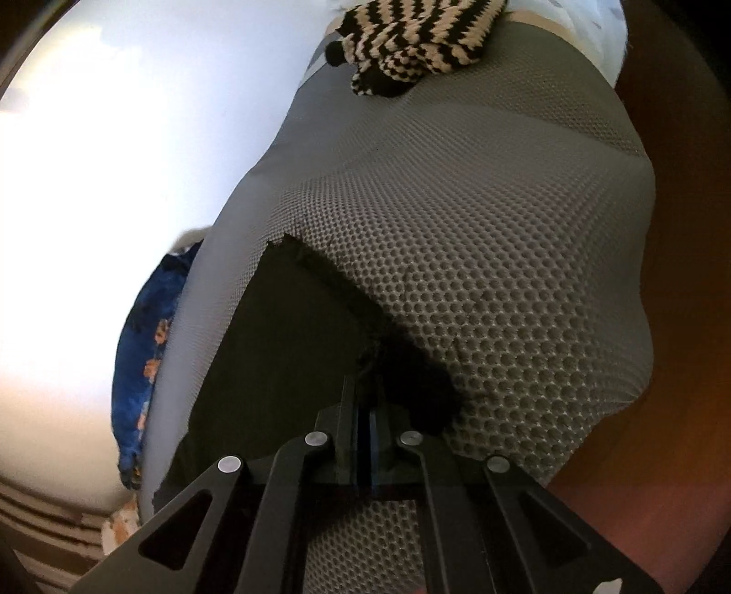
Which is closer to the camera if you compare the pants located at (283, 347) and the mattress located at (480, 229)?
The mattress
Please tell me whether the spot at pixel (470, 469) or the spot at pixel (134, 249) is farther from the camera.
The spot at pixel (134, 249)
Taking the spot at pixel (412, 343) as the closer one, how much farther is the spot at pixel (183, 135)? Roughly is fine.
Approx. 27 cm
Camera-to-spot at pixel (212, 174) range? Roughly is fine.
Approx. 48 cm
Is the spot at pixel (393, 122) more than 20 cm from where the picture was taken? Write 1 for yes and 0 for no.
1
Find the depth of the spot at pixel (523, 459). Roughly is fine.
Approx. 8 cm
The mattress located at (480, 229) from the pants located at (283, 347), distance? Roughly is fine.
Approx. 14 cm
